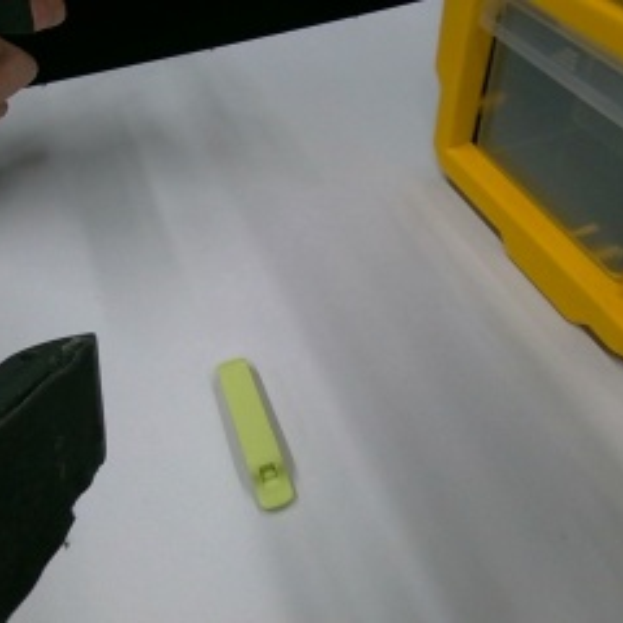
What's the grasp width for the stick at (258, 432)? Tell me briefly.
Approximately 1.6 cm.
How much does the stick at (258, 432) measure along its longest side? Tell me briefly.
Approximately 6.2 cm.
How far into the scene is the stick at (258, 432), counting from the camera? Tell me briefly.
Around 21.6 cm.
